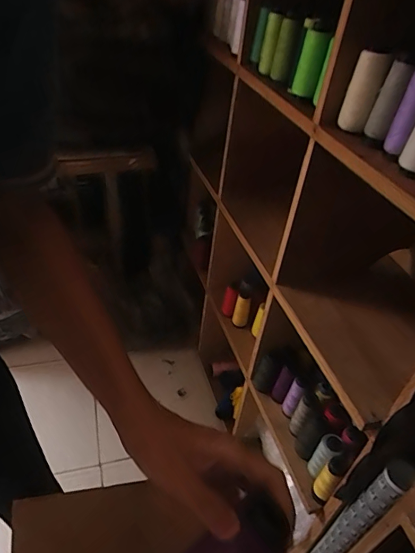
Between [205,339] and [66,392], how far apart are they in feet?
1.584

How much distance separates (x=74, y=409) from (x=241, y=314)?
62.0 cm

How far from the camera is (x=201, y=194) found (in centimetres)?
136.8

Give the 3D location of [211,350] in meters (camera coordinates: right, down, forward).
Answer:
(0.013, 0.249, 1.390)

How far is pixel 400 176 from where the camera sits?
497 millimetres

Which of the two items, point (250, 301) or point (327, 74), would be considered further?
point (250, 301)

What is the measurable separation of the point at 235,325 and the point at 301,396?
0.313 meters

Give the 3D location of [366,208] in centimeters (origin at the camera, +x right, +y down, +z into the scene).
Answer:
(28.7, -12.2, 74.3)

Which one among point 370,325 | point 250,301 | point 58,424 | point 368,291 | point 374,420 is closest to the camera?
point 374,420

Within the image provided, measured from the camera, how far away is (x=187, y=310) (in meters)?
1.486

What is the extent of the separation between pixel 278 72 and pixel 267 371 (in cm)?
62.6

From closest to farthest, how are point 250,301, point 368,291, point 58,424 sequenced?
point 368,291, point 250,301, point 58,424

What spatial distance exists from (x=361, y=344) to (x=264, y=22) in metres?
0.611

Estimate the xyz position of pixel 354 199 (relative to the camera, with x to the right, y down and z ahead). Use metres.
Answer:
(0.269, -0.141, 0.757)

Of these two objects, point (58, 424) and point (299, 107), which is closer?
point (299, 107)

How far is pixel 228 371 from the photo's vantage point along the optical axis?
1327mm

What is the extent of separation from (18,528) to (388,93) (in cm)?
62.9

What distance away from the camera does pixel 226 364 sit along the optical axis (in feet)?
4.393

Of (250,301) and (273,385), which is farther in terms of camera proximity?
(250,301)

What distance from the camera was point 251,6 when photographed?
30.83 inches

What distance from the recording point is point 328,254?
0.894 metres

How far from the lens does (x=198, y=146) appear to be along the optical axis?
3.922ft

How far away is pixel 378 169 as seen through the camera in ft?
1.694
